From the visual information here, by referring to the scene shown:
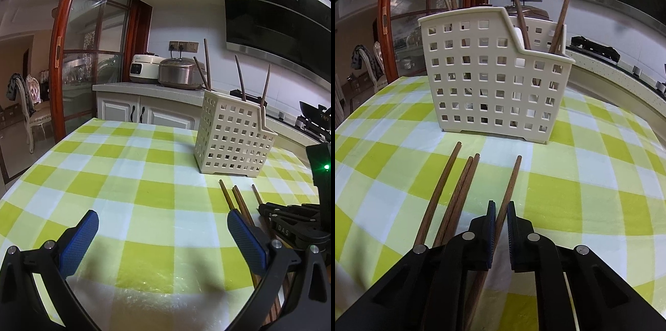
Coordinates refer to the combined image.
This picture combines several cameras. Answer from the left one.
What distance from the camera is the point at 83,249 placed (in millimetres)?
80

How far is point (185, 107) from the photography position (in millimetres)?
686

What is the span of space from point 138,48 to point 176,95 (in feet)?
3.13

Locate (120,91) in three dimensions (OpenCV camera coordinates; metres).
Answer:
(-0.255, -0.424, 0.801)

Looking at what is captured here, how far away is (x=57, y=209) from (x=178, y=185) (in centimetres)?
19.5

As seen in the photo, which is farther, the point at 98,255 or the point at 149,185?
the point at 149,185

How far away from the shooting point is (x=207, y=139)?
26.2 cm

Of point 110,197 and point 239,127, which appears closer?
point 110,197

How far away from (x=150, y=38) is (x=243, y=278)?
64.57 inches

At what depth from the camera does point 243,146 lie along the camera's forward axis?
263 mm

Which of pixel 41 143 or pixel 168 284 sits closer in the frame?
pixel 168 284

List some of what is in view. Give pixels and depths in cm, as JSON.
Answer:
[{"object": "white perforated utensil basket", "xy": [235, 143], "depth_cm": 25.9}]

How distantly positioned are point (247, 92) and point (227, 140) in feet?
3.29

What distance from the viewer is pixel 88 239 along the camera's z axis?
0.297 feet

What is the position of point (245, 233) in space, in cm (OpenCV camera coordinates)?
(5.0, 4.3, 8.2)

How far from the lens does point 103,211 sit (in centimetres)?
19.3

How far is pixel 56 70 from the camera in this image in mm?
674

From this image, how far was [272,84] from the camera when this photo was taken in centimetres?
82.6
